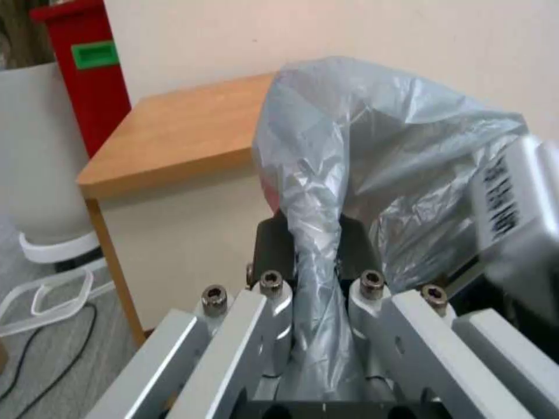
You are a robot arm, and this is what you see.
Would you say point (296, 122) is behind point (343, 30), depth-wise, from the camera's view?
No.
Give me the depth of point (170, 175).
0.282 m.
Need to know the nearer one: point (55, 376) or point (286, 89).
Point (286, 89).
